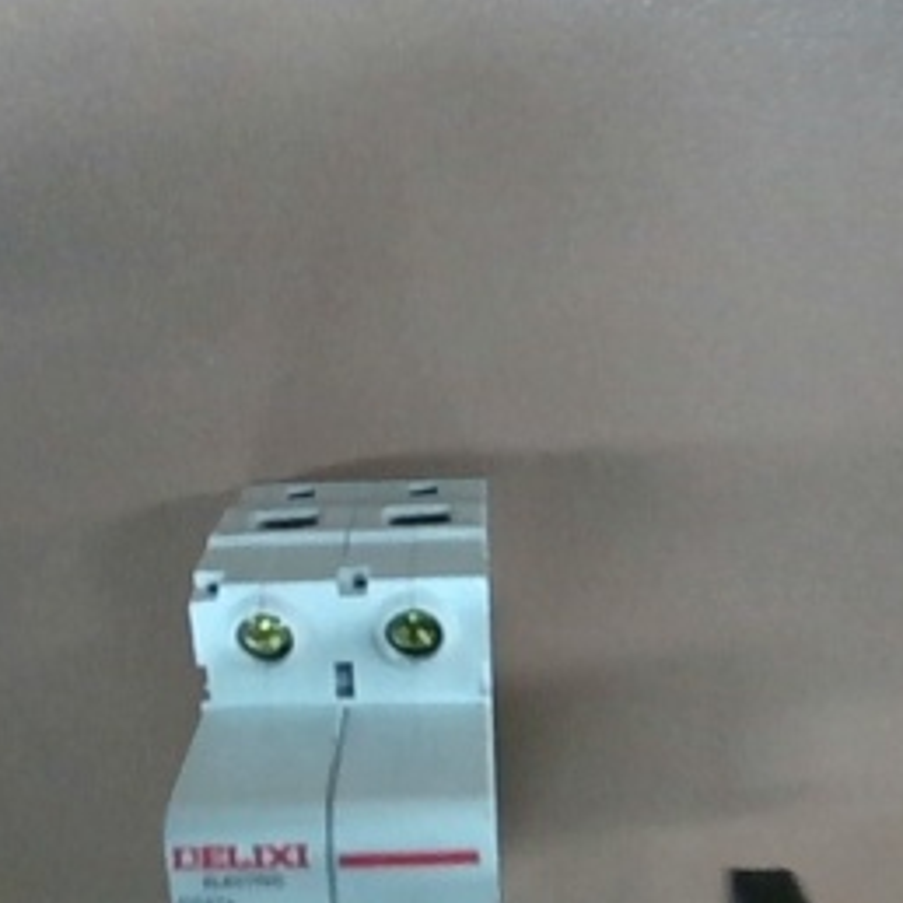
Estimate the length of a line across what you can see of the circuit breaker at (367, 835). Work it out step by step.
True span ≈ 3.6 cm
Edge pixels: (165, 842), (497, 831)
Apparent span = √((497 − 165)² + (842 − 831)²) = 332 px
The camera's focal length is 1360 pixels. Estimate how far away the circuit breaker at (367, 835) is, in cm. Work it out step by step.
Distance = focal length × true span ÷ apparent span = 1360 × 3.6 ÷ 332 = 14.7 cm
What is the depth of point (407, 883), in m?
0.147
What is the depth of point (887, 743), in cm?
21.0
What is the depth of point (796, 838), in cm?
21.6
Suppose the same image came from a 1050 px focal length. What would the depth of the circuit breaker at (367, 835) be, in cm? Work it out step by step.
Distance = focal length × true span ÷ apparent span = 1050 × 3.6 ÷ 332 = 11.4 cm
